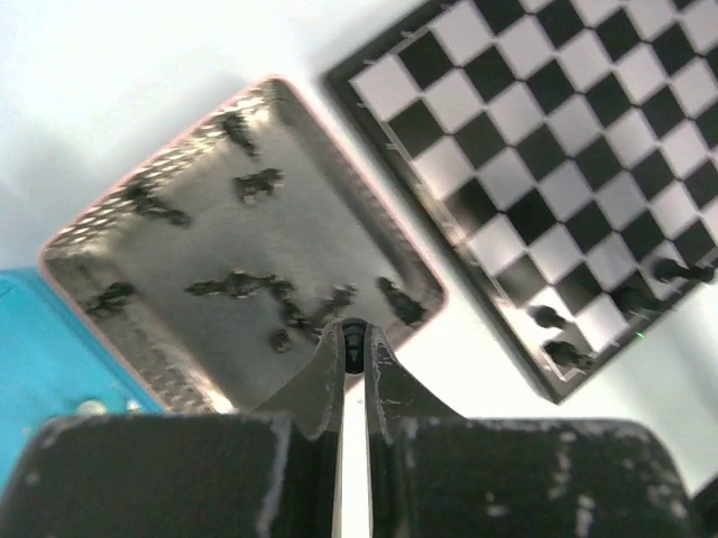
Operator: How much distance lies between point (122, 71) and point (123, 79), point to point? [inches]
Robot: 0.2 inches
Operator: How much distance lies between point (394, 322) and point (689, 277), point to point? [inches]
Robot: 8.4 inches
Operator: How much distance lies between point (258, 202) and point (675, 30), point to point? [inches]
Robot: 12.5 inches
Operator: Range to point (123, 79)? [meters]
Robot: 0.272 meters
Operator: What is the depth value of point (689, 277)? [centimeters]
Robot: 30.9 centimeters
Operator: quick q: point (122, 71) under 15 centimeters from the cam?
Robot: No
